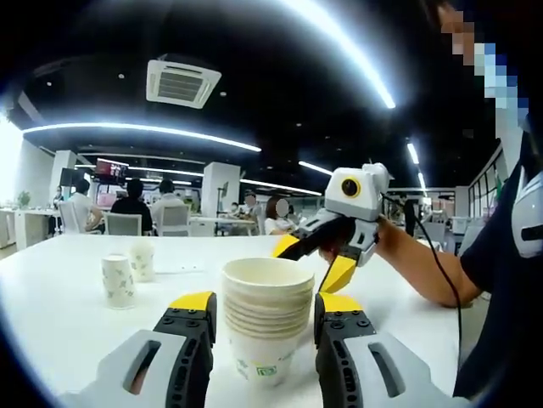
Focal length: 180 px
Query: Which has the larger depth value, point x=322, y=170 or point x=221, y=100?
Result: Farther: point x=322, y=170
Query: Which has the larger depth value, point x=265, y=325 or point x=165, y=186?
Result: Farther: point x=165, y=186
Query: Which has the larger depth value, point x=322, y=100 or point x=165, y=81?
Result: Farther: point x=322, y=100
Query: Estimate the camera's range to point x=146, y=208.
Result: Roughly 5.7ft from the viewpoint.
